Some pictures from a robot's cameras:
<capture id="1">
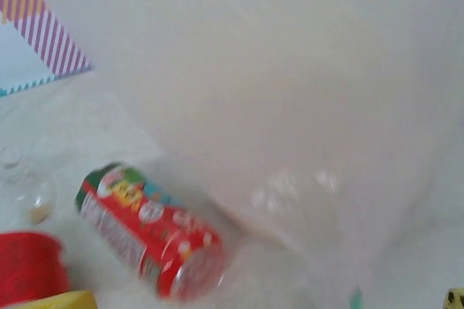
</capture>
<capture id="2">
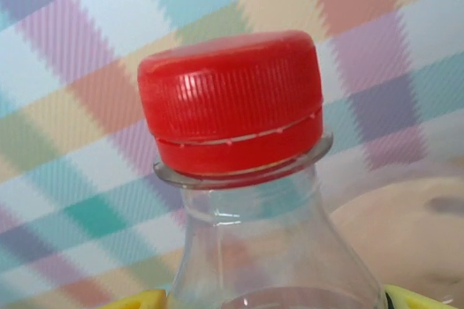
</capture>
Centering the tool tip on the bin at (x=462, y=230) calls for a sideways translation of 0.221 m to the right.
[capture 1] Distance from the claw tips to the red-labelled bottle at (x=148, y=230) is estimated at 0.169 m.
